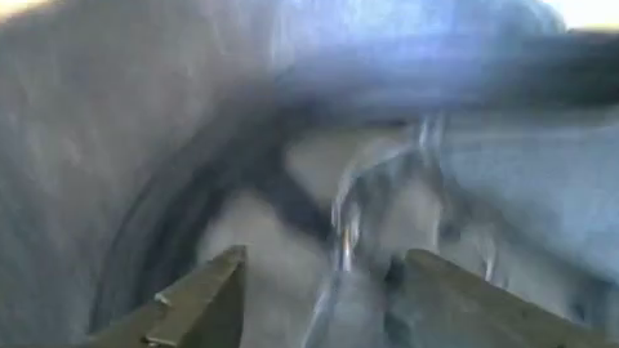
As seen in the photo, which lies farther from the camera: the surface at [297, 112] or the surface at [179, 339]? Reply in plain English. The surface at [297, 112] is further.
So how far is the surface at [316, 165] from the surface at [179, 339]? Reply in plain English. Around 0.089 m.
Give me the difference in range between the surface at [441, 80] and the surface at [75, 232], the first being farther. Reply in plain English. It's 0.032 m farther away.
